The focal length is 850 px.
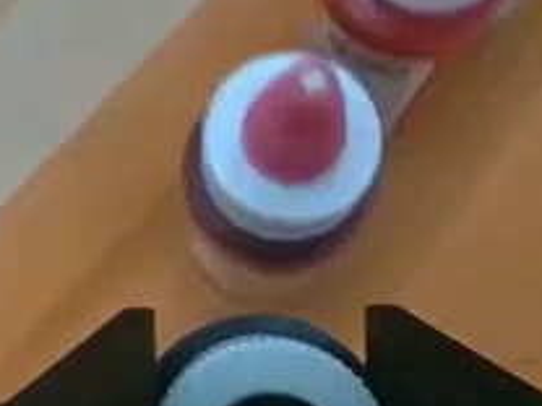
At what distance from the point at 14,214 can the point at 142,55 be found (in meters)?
0.056

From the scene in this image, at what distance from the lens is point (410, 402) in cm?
8.8

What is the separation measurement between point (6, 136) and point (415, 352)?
0.162 meters

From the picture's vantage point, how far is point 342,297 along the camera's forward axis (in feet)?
0.722

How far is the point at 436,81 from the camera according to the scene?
0.233 metres

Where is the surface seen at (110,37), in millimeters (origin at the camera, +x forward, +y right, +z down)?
(231, -45, -46)

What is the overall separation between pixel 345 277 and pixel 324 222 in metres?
0.087

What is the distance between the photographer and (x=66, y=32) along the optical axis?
0.230m

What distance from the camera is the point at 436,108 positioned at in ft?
0.761

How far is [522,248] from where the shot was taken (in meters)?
0.226

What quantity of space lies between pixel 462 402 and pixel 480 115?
0.164 meters

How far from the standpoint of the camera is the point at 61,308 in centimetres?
21.5

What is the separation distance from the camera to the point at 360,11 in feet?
0.495

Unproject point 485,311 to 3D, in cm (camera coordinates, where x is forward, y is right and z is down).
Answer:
(22.2, 5.4, 2.8)

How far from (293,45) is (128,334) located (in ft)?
0.500

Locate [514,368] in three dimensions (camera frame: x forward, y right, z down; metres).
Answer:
(0.219, 0.061, 0.042)

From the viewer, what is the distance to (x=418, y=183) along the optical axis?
22.7 cm
